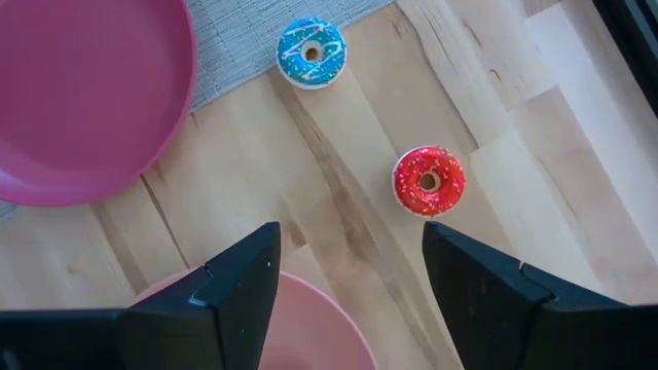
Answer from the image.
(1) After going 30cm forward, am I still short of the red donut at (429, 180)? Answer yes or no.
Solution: no
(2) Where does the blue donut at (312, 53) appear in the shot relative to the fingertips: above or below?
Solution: above
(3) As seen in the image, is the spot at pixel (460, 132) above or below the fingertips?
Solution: above
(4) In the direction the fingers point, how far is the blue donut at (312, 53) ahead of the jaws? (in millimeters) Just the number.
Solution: 151
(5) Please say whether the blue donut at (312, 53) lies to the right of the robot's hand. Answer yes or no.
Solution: no
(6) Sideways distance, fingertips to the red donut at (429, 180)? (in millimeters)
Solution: right by 57
